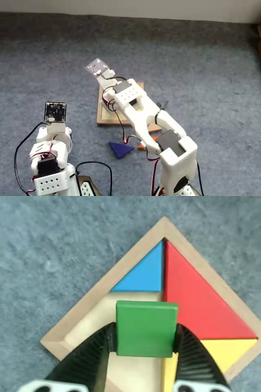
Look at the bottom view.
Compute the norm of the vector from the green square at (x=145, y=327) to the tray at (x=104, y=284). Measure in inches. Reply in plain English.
The 3D distance between the green square at (x=145, y=327) and the tray at (x=104, y=284) comes to 1.6 inches.
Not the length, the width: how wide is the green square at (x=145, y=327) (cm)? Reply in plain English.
The estimated width of the green square at (x=145, y=327) is 3.5 centimeters.
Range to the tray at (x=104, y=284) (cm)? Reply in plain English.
Relative to the camera, the tray at (x=104, y=284) sits at a depth of 12.4 centimeters.
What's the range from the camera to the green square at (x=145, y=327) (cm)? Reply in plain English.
In camera coordinates, the green square at (x=145, y=327) has a depth of 10.8 centimeters.
